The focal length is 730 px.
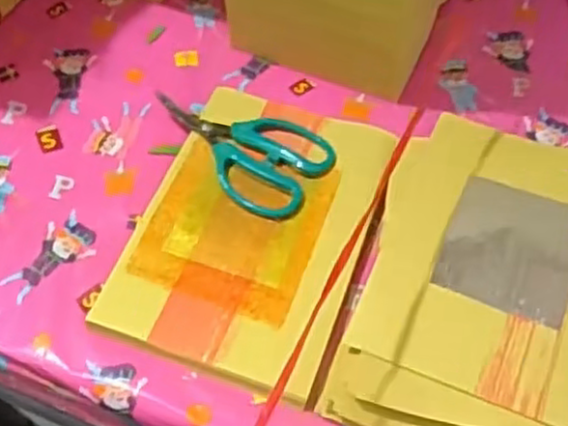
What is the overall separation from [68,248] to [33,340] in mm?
76

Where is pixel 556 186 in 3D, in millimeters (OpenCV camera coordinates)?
(200, -19, 543)

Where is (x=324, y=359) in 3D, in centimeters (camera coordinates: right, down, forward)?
(2.7, 9.9, 49.4)

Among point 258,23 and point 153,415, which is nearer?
point 153,415

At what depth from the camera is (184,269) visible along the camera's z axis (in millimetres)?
523

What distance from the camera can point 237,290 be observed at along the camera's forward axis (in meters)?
0.515

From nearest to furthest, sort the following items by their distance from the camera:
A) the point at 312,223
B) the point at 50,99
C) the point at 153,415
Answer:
1. the point at 153,415
2. the point at 312,223
3. the point at 50,99

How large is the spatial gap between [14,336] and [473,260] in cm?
32.5

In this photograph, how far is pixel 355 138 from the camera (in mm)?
588

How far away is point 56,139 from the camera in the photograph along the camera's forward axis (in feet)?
1.992

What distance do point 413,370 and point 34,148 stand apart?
353 millimetres

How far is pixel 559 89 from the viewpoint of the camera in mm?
648

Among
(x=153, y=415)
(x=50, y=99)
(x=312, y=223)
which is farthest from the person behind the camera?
(x=50, y=99)

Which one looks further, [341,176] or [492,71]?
[492,71]

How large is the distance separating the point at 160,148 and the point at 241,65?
11.6 cm

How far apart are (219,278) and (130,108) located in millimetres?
188

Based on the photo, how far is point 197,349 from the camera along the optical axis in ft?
1.607

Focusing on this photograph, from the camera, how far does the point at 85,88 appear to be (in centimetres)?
63.6

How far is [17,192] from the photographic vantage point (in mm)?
576

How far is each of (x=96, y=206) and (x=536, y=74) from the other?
1.306 ft

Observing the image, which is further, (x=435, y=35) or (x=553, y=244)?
(x=435, y=35)

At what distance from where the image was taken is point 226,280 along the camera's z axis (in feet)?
1.705

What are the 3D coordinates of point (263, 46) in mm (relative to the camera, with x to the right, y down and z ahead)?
(-18, -146, 648)
